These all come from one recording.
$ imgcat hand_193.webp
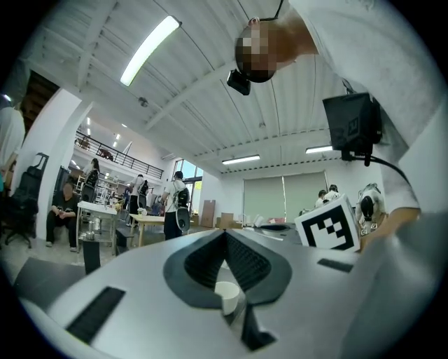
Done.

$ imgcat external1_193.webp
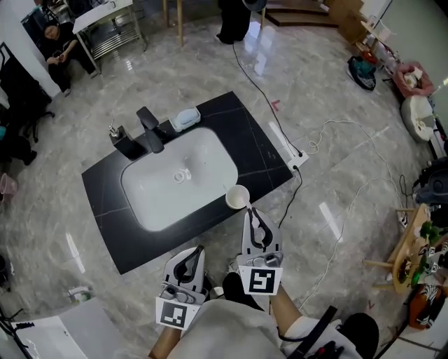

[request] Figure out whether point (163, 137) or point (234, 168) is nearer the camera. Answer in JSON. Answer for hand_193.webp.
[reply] {"value": "point (163, 137)"}
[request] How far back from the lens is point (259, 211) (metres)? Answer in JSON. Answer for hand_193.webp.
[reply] {"value_m": 3.19}
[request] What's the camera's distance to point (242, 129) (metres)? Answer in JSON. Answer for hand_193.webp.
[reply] {"value_m": 2.20}
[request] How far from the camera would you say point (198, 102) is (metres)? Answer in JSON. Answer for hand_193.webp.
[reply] {"value_m": 1.60}
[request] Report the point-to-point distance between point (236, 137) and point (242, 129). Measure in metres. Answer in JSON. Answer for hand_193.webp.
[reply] {"value_m": 0.29}
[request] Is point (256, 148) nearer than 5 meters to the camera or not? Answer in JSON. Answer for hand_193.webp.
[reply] {"value": true}
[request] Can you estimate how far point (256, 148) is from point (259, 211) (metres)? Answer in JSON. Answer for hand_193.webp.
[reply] {"value_m": 1.96}
